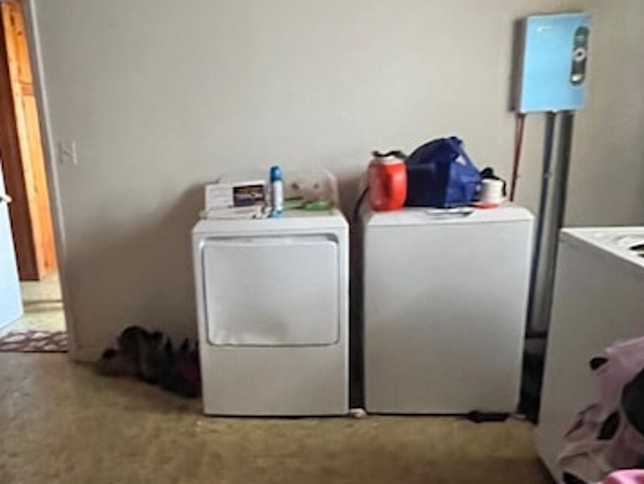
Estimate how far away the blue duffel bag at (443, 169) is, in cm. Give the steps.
Edges: (406, 173), (480, 173)
True size ≈ 30.6 cm
Size in the image = 480 - 406 = 74 px
Focal length ≈ 630 px
Distance = focal length * true size / size in the image = 630 * 30.6 / 74 = 260.5 cm
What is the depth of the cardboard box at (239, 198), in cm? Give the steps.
Edges: (203, 199), (268, 197)
True size ≈ 29.8 cm
Size in the image = sqrt((268 - 203)^2 + (199 - 197)^2) = 65 px
Distance = focal length * true size / size in the image = 630 * 29.8 / 65 = 288.8 cm
